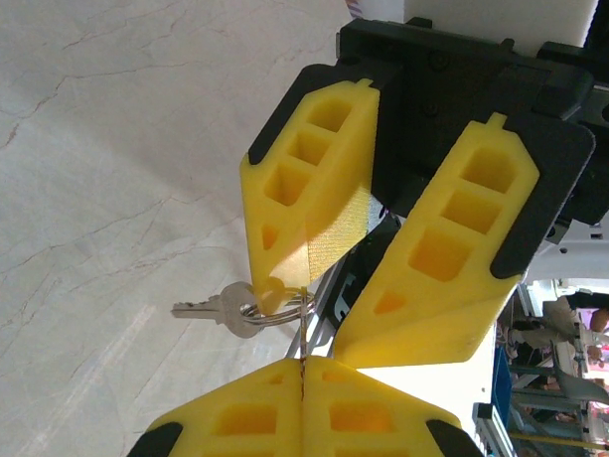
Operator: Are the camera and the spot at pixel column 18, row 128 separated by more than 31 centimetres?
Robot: No.
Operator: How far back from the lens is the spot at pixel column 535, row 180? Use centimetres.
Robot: It's about 8.3 centimetres away.
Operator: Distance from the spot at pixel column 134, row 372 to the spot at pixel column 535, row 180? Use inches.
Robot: Close to 8.6 inches.
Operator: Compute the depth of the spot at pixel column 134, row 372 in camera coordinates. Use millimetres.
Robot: It's 218 millimetres away.
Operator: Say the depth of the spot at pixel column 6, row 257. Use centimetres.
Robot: About 17.7 centimetres.
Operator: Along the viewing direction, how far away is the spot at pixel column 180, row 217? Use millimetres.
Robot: Depth: 258 millimetres.
